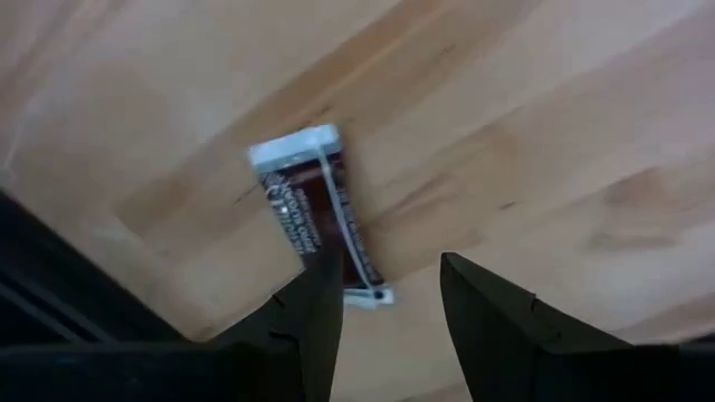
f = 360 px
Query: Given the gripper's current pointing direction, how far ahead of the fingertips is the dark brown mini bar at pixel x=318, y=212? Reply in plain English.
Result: 1 inch more.
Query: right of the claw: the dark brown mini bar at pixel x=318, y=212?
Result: No.
